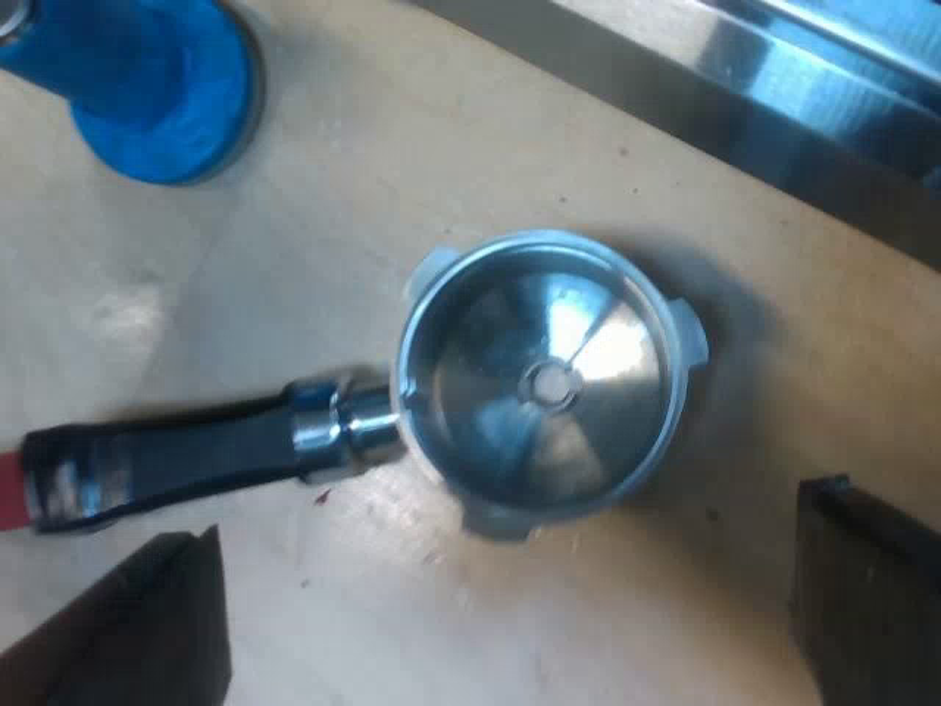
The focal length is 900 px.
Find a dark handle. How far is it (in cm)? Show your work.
Pixel: (93, 474)
Edges: (26, 485), (347, 426)
Apparent size = √((347 - 26)² + (485 - 426)²) = 326 px
Physical size ≈ 8.1 cm
Depth = focal length × physical size / apparent size = 900 × 8.1 / 326 = 22.4 cm
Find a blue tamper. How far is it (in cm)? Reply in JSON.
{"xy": [158, 77], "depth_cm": 21.5}
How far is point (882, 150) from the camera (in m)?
0.156
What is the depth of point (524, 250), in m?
0.190
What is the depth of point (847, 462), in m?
0.206
